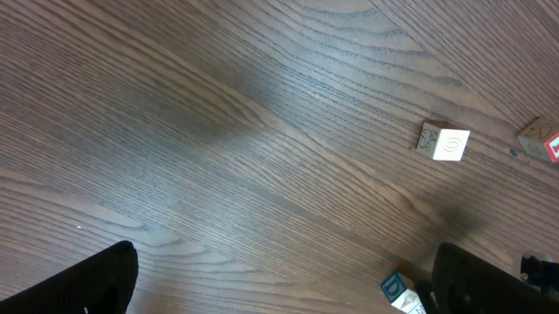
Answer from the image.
Between the spot at (491, 243) and the spot at (255, 174), the object deeper in the scene is the spot at (491, 243).
The spot at (245, 46) is at a depth of 0.237 m.
The estimated depth of the spot at (85, 172) from the camera is 0.255 m.
The Euclidean distance from the spot at (285, 105) to the spot at (255, 174) measures 0.073 m.
The distance of the spot at (491, 243) from the spot at (245, 46) is about 0.384 m.
Measured from the camera, the farther of the spot at (285, 105) and the spot at (253, 255) is the spot at (253, 255).
The spot at (141, 35) appears at a camera distance of 0.223 m.
